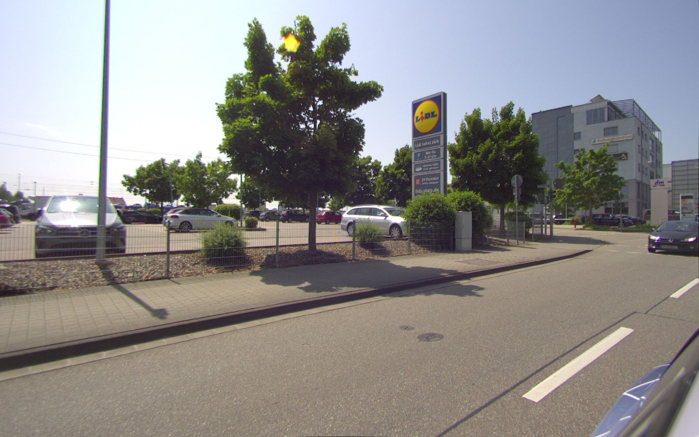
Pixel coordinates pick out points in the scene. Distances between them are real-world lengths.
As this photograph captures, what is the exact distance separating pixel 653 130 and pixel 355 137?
78.9 meters

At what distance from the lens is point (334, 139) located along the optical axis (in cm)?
921

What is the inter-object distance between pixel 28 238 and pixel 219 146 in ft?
14.4

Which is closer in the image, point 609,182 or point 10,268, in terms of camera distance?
point 10,268

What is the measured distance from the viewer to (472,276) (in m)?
8.89

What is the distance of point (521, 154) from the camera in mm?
21837

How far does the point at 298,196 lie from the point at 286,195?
0.38 metres

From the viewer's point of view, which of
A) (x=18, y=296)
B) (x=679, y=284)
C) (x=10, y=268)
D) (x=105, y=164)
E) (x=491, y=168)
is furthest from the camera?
(x=491, y=168)

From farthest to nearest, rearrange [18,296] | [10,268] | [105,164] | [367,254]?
1. [367,254]
2. [105,164]
3. [10,268]
4. [18,296]

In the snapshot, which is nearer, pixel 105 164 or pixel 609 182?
pixel 105 164

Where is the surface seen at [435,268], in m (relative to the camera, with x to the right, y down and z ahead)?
(2.35, 1.34, 9.32)

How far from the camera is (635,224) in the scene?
37750mm

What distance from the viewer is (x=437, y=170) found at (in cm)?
1908

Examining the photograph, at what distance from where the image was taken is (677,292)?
7181 mm

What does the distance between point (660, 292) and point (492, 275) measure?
10.5 ft

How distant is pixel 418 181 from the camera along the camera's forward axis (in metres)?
20.0

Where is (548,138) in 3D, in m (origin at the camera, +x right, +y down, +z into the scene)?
(37.11, -13.22, 65.71)

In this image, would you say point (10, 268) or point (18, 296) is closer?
point (18, 296)

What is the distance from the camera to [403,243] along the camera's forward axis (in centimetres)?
1311

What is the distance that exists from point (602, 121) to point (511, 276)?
6568 cm

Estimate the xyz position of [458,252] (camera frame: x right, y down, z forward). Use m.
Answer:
(4.03, 1.28, 12.77)

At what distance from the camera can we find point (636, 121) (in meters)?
56.2

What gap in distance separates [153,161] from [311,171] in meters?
40.7
